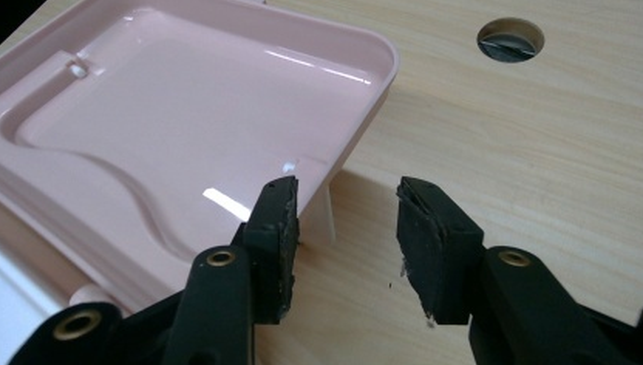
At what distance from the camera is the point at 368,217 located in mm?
233

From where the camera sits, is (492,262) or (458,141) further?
(458,141)

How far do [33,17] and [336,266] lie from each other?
1.619ft

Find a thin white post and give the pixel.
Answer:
[328, 218]

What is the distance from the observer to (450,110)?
0.835 ft

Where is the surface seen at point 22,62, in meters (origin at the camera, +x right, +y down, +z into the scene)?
(-0.180, -0.072, 0.199)

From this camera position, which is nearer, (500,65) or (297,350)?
(297,350)

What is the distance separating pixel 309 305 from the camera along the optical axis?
216mm

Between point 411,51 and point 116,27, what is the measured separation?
0.226 m

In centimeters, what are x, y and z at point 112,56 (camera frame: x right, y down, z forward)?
(-14.1, -8.5, 22.3)

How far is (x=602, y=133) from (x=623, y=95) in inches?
1.42

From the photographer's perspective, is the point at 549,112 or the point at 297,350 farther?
the point at 549,112

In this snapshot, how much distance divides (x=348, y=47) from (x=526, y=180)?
0.484 ft

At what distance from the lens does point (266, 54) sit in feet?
0.679

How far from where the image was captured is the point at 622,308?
186mm

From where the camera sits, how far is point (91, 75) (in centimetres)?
21.7

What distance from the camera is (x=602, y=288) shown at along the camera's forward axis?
19.1 centimetres

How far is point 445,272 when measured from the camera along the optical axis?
0.075m
